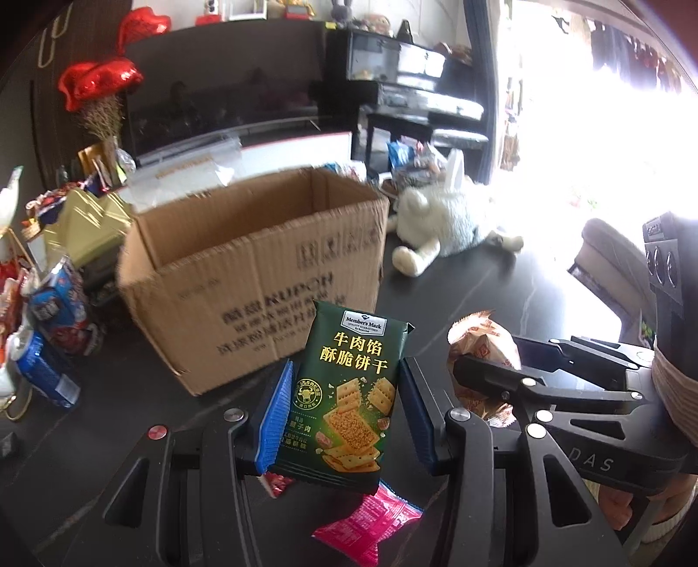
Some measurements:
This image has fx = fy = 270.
Of the spot at (x=413, y=520) and the spot at (x=456, y=125), the one sitting further away is the spot at (x=456, y=125).
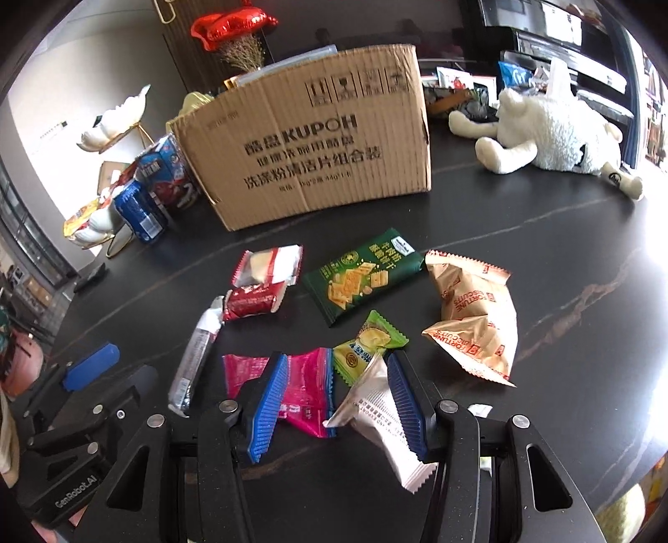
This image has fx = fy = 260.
Of the spot at (x=434, y=203) and the spot at (x=283, y=120), the one sitting further away is the spot at (x=434, y=203).
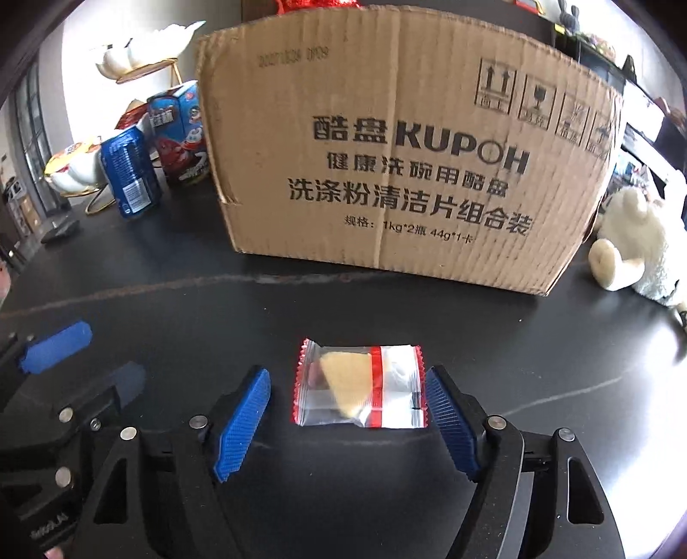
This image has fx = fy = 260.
Of the spot at (x=396, y=491) and the spot at (x=296, y=341), the one sitting further away is the spot at (x=296, y=341).
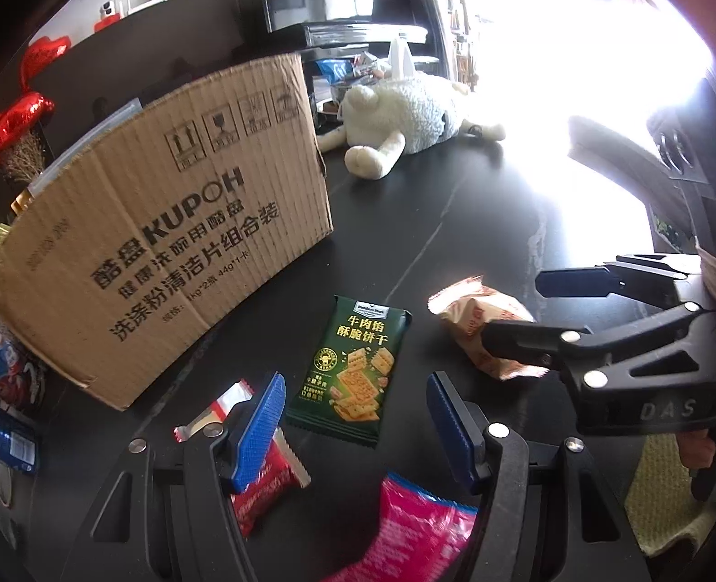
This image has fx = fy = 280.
Of the spot at (x=427, y=527) and the spot at (x=362, y=109), the one sitting further away is the spot at (x=362, y=109).
